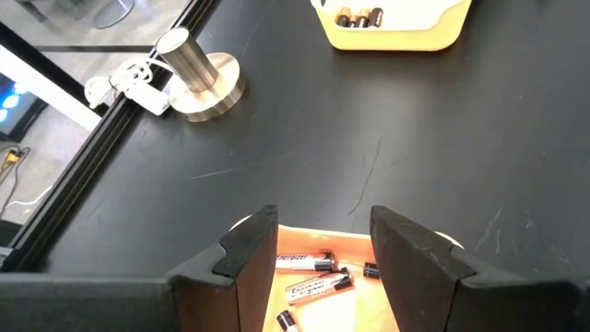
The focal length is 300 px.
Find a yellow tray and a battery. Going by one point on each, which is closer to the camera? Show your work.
Yellow tray: pixel (433, 26), depth ~ 32.3 cm
Battery: pixel (324, 285), depth ~ 23.1 cm
Depths: 23.1 < 32.3
Closer: battery
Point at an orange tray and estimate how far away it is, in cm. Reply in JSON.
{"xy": [355, 310], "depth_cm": 22.7}
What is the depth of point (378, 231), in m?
0.095
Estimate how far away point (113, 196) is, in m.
0.367
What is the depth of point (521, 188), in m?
0.244
